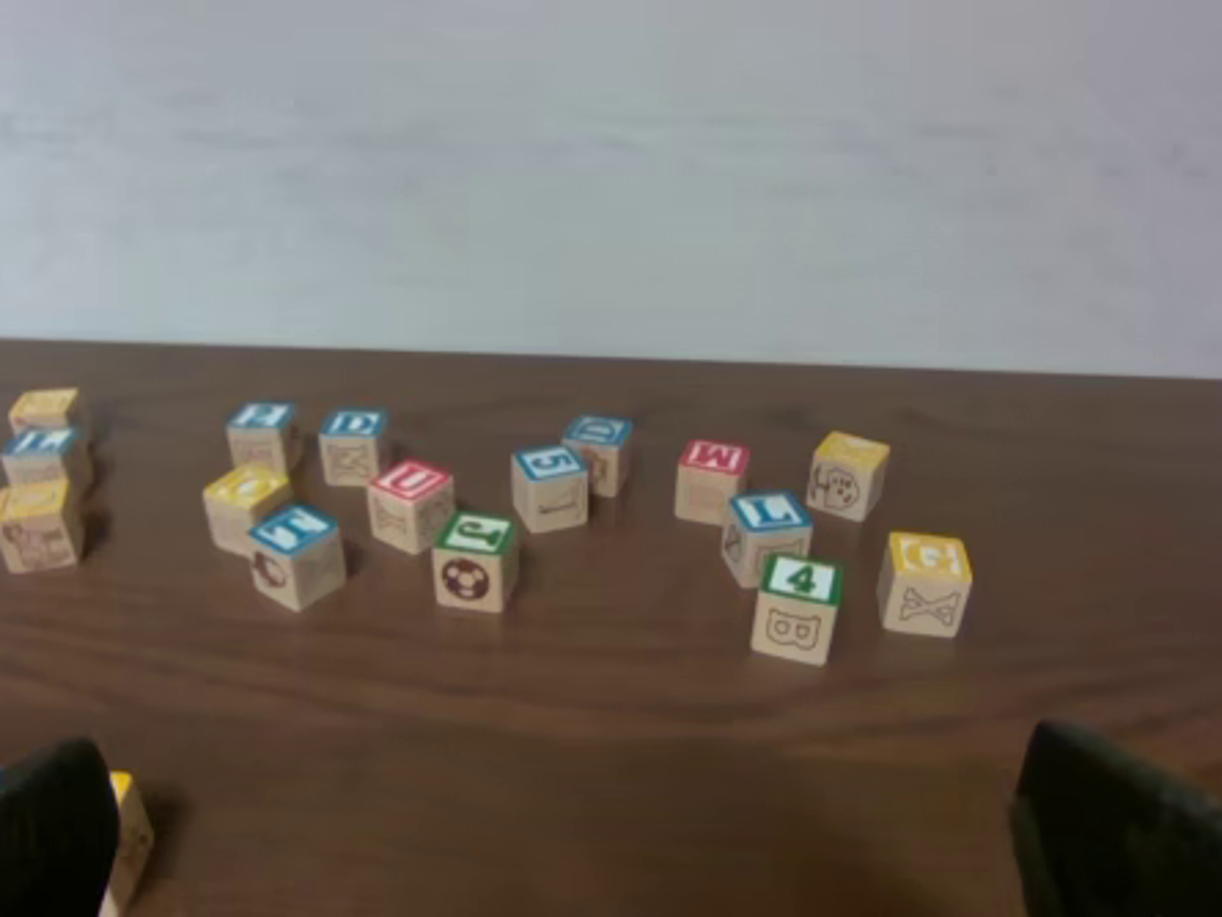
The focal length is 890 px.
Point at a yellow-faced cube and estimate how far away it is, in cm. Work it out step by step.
Position in the image: (37, 520)
Endpoints: (30, 483), (45, 570)
Apparent span = sqrt((45 - 30)^2 + (570 - 483)^2) = 88 px
Physical span ≈ 4.1 cm
Depth = focal length * physical span / apparent span = 890 * 4.1 / 88 = 41.5 cm
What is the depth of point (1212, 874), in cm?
6.6
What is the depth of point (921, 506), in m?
0.459
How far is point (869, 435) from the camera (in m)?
0.529
